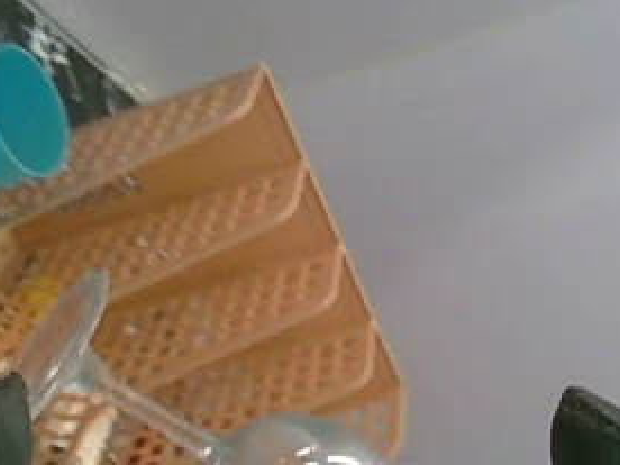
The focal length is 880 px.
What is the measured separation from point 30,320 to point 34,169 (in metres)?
0.202

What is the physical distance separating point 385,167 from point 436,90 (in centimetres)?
11.3

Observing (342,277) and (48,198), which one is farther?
(342,277)

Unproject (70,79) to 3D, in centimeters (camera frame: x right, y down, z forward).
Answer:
(-25.2, -16.0, 93.4)

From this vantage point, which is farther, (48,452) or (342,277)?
(342,277)

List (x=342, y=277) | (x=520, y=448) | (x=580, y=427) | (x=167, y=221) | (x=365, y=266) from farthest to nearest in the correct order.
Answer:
(x=365, y=266)
(x=520, y=448)
(x=342, y=277)
(x=167, y=221)
(x=580, y=427)

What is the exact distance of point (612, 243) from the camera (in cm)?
91.4

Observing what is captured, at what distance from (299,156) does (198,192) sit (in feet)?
0.280

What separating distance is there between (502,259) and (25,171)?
581 mm

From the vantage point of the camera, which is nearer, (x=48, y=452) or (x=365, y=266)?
(x=48, y=452)

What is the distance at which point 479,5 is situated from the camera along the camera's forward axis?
1.043m

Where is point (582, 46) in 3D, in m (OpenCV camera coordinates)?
(0.310, -0.211, 1.019)

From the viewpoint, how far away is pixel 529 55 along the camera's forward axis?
41.14 inches

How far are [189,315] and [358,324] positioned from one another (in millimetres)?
145

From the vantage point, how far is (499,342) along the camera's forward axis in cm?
92.4

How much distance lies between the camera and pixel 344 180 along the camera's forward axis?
1073mm

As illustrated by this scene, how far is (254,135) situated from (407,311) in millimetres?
383

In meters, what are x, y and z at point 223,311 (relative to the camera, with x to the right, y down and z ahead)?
(-0.069, 0.063, 0.696)

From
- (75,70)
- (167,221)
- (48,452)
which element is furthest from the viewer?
(75,70)

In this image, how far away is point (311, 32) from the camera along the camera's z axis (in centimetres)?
105.7

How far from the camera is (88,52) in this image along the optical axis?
103.6 cm

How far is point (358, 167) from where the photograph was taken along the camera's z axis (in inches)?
42.26

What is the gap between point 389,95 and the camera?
1098 millimetres
